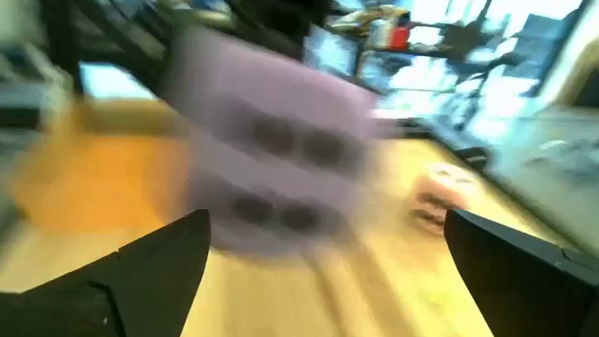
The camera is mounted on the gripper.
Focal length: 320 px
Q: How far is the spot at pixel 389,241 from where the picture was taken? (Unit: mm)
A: I'd say 431 millimetres.
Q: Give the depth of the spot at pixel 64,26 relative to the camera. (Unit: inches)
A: 18.4 inches.
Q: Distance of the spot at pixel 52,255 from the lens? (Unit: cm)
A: The spot at pixel 52,255 sits about 32.8 centimetres away.
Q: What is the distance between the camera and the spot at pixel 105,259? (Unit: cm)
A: Close to 7.0 centimetres.
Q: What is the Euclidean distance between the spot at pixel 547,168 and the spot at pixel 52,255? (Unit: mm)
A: ~3482 millimetres
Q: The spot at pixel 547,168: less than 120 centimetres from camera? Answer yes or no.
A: no
